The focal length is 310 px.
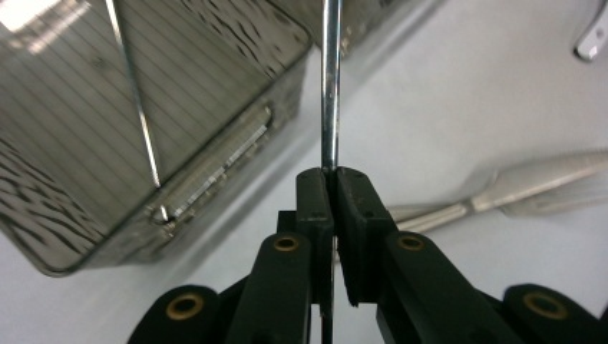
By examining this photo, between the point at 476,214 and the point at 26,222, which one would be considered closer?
the point at 26,222

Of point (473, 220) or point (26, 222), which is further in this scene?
point (473, 220)

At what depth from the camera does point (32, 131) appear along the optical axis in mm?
206

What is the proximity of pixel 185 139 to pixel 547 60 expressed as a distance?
0.29 m

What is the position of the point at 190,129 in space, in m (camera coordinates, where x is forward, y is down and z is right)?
(0.213, -0.029, -0.078)

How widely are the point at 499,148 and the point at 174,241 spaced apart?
23.6cm

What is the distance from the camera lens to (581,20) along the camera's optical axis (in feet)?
0.85

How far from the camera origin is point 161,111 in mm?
215

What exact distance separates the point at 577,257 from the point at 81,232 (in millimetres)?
311

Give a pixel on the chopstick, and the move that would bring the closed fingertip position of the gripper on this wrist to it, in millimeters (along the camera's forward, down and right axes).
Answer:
[330,86], offset (-25, -32, -2)

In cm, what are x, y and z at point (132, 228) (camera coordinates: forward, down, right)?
(13.2, 2.4, -7.3)

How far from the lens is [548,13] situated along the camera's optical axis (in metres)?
0.26

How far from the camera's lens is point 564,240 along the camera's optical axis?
0.703ft

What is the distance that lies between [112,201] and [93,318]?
0.07 metres

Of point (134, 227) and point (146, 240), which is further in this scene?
point (146, 240)

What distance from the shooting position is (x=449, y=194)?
0.711ft

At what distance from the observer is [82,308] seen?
184 millimetres

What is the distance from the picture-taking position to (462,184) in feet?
0.72
